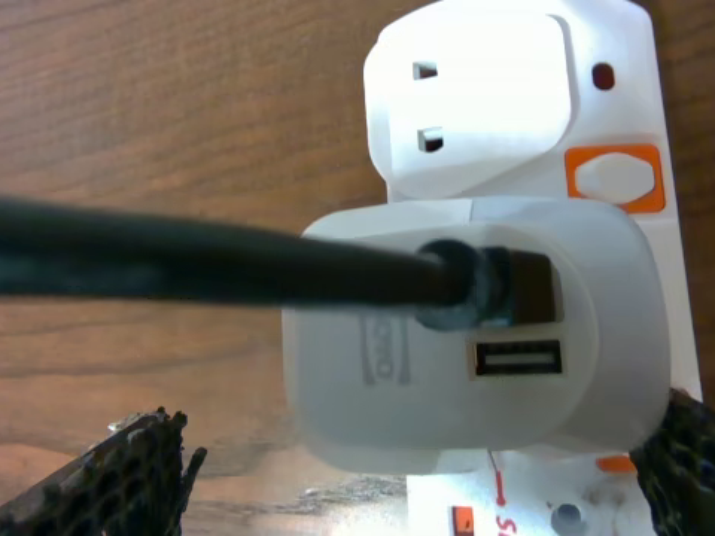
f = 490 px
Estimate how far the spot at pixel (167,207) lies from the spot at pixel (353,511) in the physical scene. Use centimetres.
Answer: 12.2 centimetres
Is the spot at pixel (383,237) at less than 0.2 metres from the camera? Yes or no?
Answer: yes
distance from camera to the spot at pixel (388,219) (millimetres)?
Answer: 90 millimetres
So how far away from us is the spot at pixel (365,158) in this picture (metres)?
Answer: 0.154 metres
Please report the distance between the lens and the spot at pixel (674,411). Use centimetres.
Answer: 7.6 centimetres
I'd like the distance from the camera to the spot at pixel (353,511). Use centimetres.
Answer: 14.5 centimetres
